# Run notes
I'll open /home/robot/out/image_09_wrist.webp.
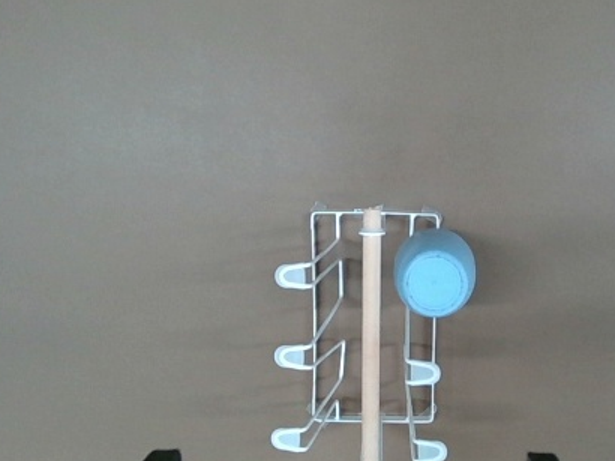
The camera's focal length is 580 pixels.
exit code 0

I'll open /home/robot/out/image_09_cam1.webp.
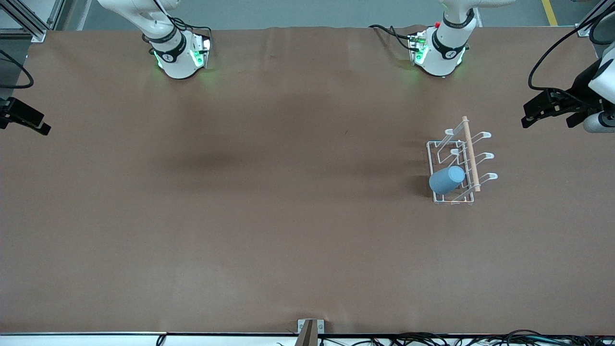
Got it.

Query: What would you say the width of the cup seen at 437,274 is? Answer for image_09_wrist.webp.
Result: about 2.5 inches
